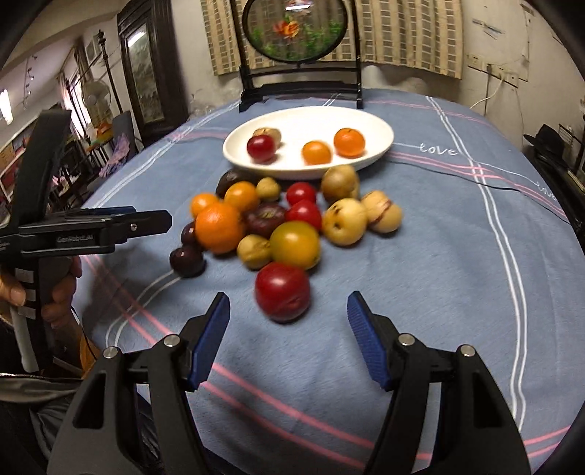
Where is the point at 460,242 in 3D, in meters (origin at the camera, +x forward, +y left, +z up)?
(0.170, -0.165, -0.003)

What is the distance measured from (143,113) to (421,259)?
2118mm

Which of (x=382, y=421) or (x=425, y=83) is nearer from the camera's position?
(x=382, y=421)

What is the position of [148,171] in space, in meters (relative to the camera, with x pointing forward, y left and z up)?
(0.378, 0.285, 0.135)

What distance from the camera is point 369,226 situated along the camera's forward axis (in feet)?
0.631

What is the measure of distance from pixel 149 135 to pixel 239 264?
6.561ft

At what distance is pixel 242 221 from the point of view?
196 millimetres

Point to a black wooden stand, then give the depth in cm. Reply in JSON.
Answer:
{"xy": [301, 91], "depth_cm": 55.8}

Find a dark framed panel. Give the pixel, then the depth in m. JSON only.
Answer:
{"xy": [144, 72], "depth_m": 1.088}

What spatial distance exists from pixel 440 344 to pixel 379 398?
0.056m

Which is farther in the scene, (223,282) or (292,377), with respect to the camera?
(223,282)

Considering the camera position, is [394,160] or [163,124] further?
[163,124]

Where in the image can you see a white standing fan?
(95, 95)

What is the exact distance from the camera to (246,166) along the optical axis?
9.85 inches

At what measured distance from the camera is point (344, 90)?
52.0 cm

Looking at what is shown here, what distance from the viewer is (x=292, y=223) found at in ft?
0.569

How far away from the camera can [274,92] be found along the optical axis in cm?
57.8

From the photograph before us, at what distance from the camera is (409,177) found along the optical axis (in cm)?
24.7

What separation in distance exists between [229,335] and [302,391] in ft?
0.208

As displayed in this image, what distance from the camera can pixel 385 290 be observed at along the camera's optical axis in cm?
15.4
